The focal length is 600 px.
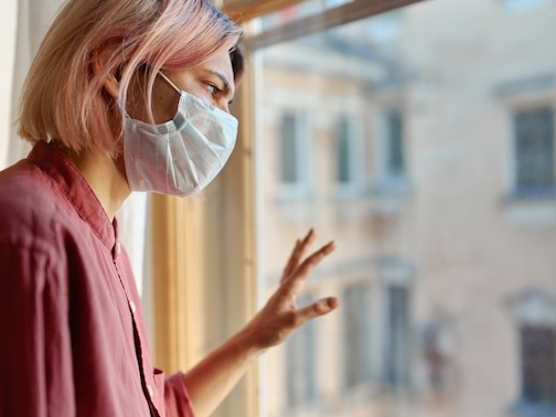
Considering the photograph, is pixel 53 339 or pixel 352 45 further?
pixel 352 45

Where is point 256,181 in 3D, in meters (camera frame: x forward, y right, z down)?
(1.24, -0.04, -0.06)

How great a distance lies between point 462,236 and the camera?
3227 millimetres

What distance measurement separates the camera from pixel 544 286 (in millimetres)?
2530

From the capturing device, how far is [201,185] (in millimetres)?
764

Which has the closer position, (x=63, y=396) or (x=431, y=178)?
(x=63, y=396)

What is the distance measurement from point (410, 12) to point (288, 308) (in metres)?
3.00

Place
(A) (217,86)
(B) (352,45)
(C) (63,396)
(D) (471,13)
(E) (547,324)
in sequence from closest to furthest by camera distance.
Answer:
(C) (63,396) < (A) (217,86) < (E) (547,324) < (D) (471,13) < (B) (352,45)

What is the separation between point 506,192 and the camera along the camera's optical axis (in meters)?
2.97

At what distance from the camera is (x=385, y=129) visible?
372cm

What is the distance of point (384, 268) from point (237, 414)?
2551 mm

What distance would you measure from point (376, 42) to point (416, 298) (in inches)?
61.4

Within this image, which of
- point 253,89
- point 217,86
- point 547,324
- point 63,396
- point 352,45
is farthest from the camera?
point 352,45

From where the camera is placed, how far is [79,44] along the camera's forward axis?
65 cm

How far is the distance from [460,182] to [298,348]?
1.26 meters

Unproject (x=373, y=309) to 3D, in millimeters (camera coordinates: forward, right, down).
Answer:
(3648, 583, 616)

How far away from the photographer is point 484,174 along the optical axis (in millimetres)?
3103

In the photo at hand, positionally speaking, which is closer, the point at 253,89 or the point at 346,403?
the point at 253,89

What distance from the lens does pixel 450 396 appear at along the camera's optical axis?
3.29m

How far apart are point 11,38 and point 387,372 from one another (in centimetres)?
318

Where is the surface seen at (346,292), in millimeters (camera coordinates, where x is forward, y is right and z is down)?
(3439, 397, 486)

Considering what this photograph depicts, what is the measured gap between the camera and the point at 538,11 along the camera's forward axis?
91.1 inches

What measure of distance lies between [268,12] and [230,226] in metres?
0.45
